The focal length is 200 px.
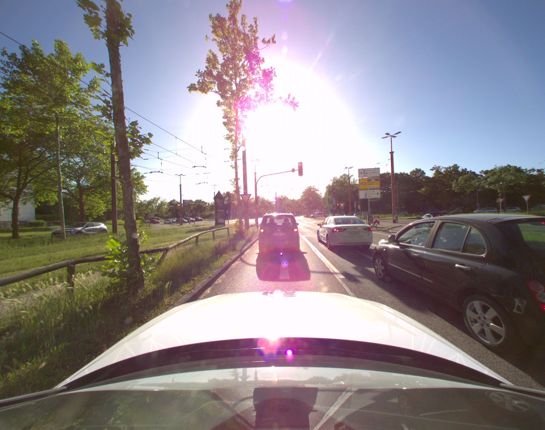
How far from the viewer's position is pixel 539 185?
167ft

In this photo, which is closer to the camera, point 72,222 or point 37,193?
point 37,193

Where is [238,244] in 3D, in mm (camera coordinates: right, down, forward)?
(-1741, 1392, 9477)

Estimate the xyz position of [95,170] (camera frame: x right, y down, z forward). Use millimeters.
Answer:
(-18823, -4459, 21269)

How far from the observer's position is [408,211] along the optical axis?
5477 centimetres

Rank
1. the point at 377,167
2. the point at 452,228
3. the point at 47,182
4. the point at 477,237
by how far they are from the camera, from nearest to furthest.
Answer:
1. the point at 477,237
2. the point at 452,228
3. the point at 377,167
4. the point at 47,182

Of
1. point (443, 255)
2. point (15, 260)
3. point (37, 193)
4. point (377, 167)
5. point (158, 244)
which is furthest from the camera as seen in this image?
point (37, 193)

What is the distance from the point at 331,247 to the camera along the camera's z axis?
8.87 meters

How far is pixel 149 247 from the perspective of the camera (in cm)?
926

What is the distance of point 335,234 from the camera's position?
27.3 feet

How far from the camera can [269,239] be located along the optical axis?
8160mm

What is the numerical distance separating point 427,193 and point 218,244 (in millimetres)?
83778

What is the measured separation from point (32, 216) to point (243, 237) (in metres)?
53.5

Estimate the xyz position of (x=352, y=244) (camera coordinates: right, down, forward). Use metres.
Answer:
(3.15, 1.28, 8.48)

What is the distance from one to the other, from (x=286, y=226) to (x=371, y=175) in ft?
58.1

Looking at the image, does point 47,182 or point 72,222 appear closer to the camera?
point 47,182

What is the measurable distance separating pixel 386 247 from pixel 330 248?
179 inches

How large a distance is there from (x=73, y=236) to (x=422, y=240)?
1971 cm

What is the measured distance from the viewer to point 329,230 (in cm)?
878

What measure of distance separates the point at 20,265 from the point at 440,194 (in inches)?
2977

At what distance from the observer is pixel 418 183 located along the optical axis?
196 feet

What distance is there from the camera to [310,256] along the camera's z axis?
7.52 metres

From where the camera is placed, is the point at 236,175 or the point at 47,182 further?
the point at 47,182
